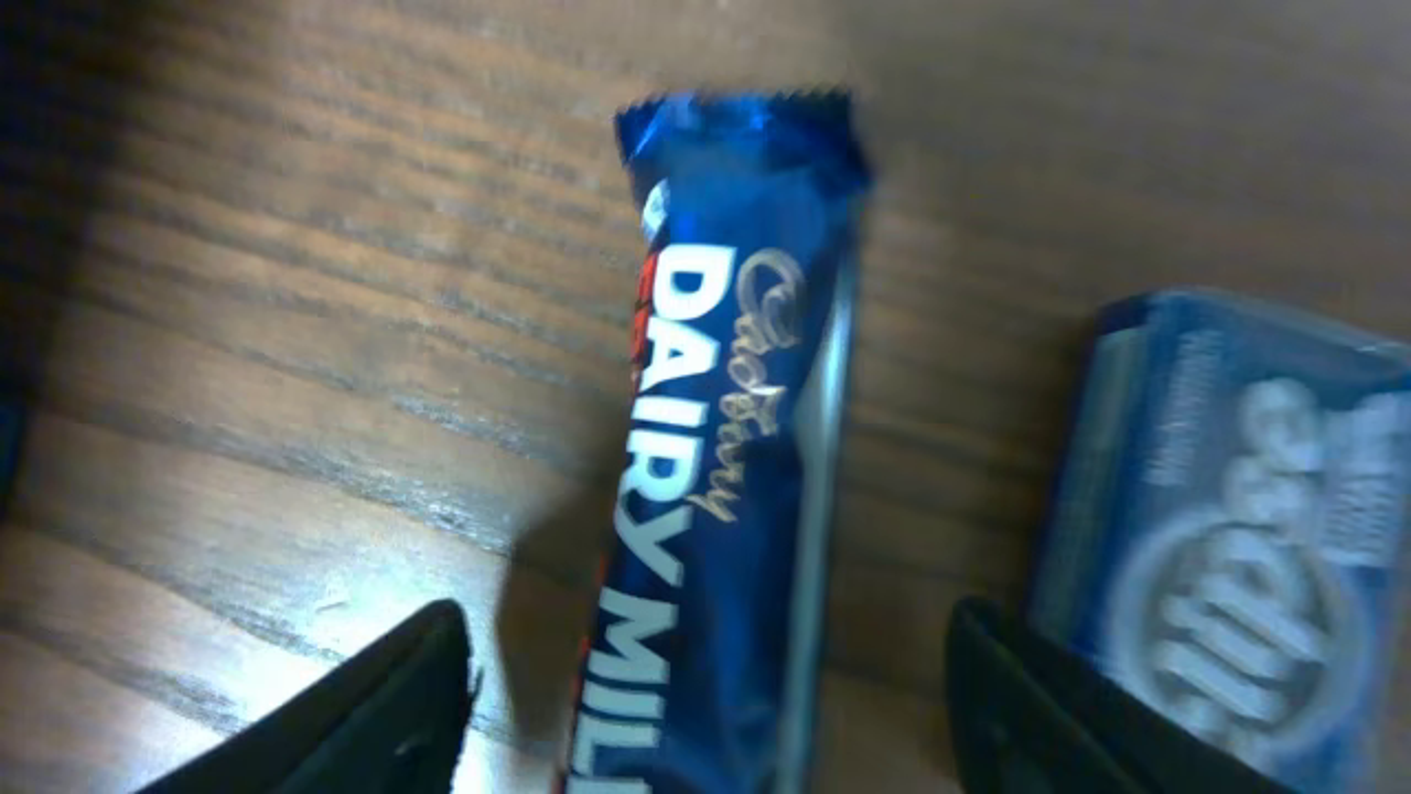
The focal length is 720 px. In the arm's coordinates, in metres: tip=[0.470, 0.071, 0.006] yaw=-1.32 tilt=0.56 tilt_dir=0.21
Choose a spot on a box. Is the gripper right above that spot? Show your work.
Box: at (1222, 552)
Going straight down, the gripper lands at: (697, 656)
Gap right in the picture ≈ 0.066 m
Gap up in the picture ≈ 0.014 m
Picture right, in the arm's axes = (cos(yaw), sin(yaw)) = (cos(-1.32), sin(-1.32)) = (0.248, -0.969)
Picture up, in the arm's axes = (-sin(yaw), cos(yaw)) = (0.969, 0.248)
Move = gap right × picture right + gap up × picture up = 0.066 × (0.248, -0.969) + 0.014 × (0.969, 0.248) = (0.030, -0.060) m
Target = tip + move = (0.470, 0.071) + (0.030, -0.060) = (0.500, 0.011) m
Distance to move = √(0.030² + (-0.060)²) = 0.067 m
Lined up (within 0.02 m)? 0.067 ≥ 0.02, so no
